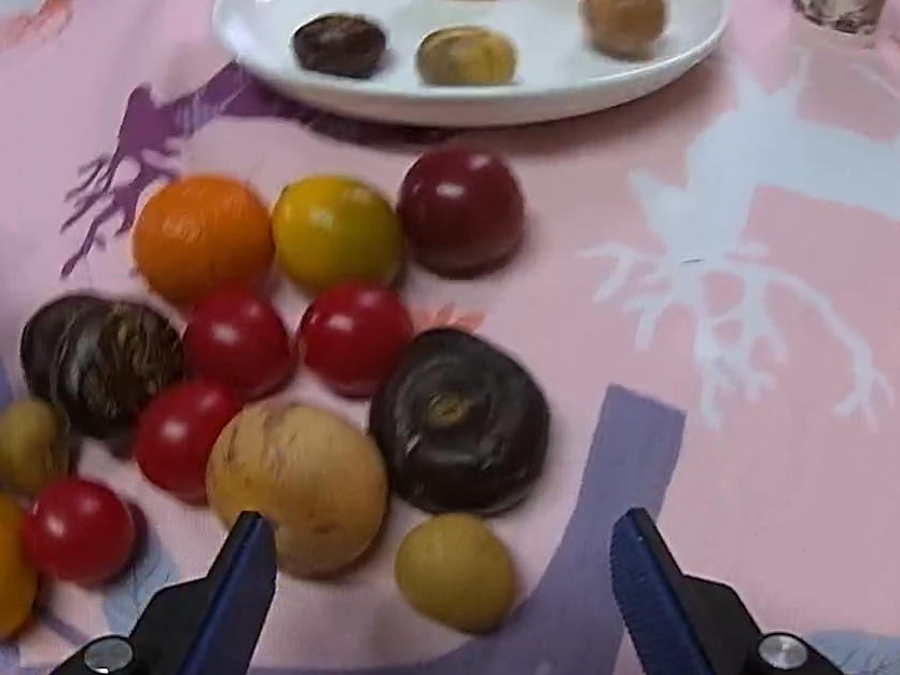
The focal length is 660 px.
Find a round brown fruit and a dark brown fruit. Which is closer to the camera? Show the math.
Round brown fruit: at (296, 466), depth ≈ 13.6 cm
Dark brown fruit: at (458, 422), depth ≈ 15.8 cm
Compare the depths: 13.6 < 15.8
Closer: round brown fruit
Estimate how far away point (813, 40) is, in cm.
29.3
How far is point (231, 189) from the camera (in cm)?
19.5
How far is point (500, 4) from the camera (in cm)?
32.0
